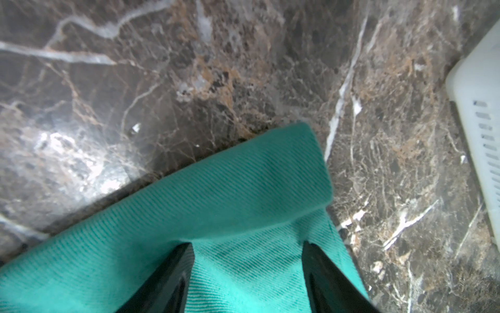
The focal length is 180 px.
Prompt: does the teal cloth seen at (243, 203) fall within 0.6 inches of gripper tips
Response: no

